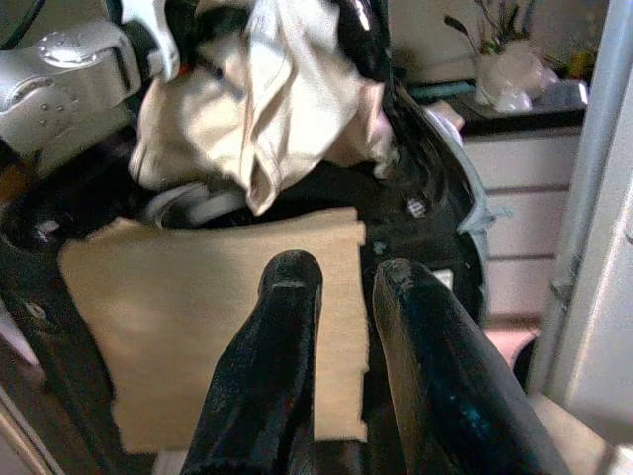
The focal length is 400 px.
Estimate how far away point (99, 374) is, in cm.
51.1
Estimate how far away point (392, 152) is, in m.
0.507
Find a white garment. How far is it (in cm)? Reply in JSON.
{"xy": [291, 104], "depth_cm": 40.2}
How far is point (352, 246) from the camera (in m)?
0.389
